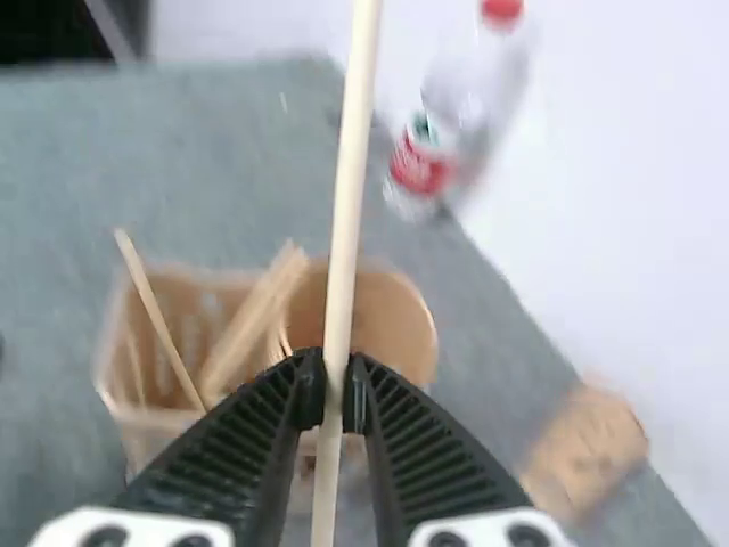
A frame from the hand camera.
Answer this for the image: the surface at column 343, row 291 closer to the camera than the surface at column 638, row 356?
Yes.
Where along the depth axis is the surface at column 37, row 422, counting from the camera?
0.360 metres.
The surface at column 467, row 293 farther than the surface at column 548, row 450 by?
0.111 metres.
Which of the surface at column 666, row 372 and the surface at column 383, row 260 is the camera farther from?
The surface at column 383, row 260.
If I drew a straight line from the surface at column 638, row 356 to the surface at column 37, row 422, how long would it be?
0.491 metres.
